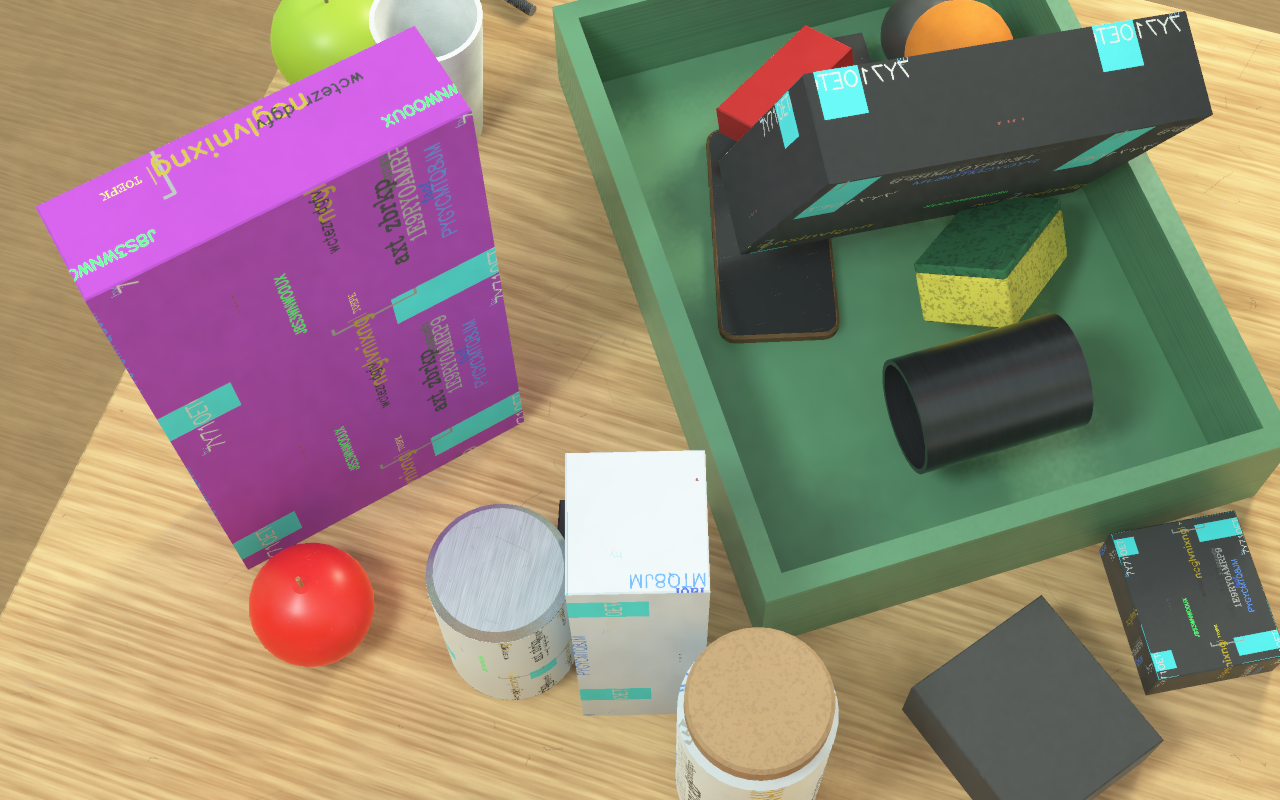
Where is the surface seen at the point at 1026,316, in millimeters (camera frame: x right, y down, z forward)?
(232, -50, 1078)

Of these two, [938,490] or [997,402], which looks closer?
[997,402]

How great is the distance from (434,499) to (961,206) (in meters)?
0.351

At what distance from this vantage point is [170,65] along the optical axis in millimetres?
2241

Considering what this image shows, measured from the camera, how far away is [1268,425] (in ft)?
3.170

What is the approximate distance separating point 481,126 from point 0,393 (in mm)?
1118

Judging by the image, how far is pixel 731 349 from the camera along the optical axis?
1071 millimetres

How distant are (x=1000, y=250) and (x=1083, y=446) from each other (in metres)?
0.127

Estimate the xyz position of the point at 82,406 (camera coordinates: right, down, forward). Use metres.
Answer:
(-0.634, 0.007, 2.039)

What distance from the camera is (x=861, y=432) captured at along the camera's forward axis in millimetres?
1046

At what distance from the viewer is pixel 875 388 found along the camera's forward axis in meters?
1.059

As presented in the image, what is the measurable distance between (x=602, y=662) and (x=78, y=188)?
338 mm

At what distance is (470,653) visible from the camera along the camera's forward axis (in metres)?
0.915

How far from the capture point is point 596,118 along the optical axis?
105.7 cm

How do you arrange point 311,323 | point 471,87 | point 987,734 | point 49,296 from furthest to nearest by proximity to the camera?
point 49,296 → point 471,87 → point 987,734 → point 311,323

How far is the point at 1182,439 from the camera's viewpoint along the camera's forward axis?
1.042 meters

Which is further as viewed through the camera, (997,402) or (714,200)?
(714,200)
